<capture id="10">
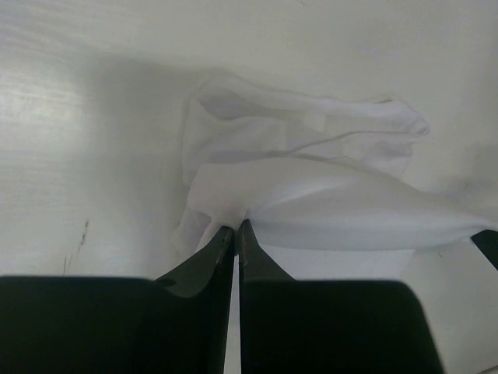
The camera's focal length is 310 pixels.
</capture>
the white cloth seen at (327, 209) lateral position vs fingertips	right 58 mm
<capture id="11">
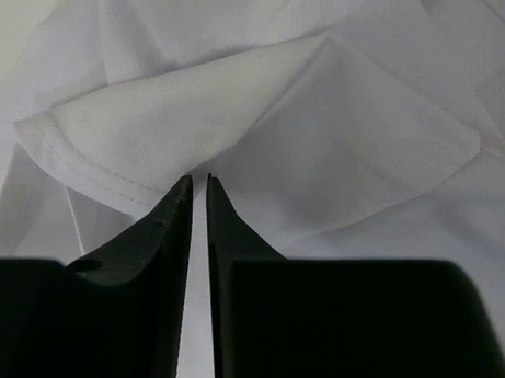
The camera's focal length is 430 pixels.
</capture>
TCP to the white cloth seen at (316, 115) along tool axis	8 mm
